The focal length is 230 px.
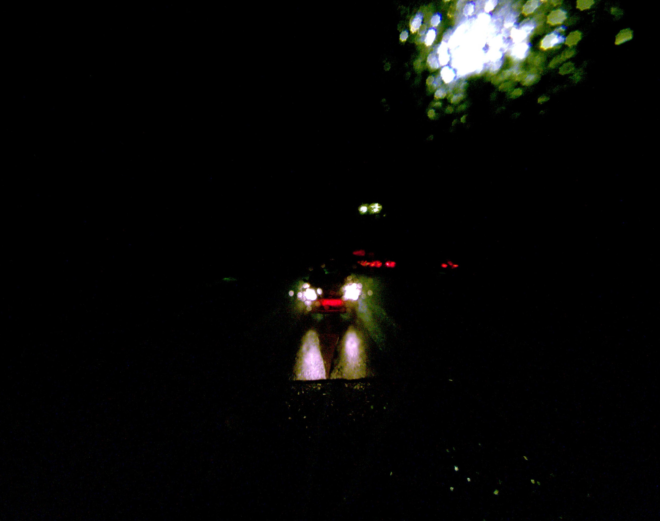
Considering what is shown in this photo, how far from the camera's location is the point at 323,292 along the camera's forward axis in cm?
634

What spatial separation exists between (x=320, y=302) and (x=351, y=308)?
969 mm

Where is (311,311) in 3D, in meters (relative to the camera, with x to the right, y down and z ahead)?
(-0.55, 1.32, 6.29)

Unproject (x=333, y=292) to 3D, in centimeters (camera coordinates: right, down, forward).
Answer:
(7, 78, 622)

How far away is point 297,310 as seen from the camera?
26.2 feet

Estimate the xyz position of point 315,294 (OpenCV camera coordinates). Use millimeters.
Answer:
(-430, 868, 6438)

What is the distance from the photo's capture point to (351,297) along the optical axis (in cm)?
658

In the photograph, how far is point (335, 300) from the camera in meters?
6.22

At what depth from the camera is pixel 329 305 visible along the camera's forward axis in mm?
6178

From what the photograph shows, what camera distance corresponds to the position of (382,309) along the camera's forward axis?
786 cm

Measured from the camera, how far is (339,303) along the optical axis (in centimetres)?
636

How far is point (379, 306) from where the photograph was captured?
8304 mm

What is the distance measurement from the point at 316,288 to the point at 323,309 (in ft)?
2.34

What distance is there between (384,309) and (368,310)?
539mm

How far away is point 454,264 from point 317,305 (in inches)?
986

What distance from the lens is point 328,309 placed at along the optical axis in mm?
6286
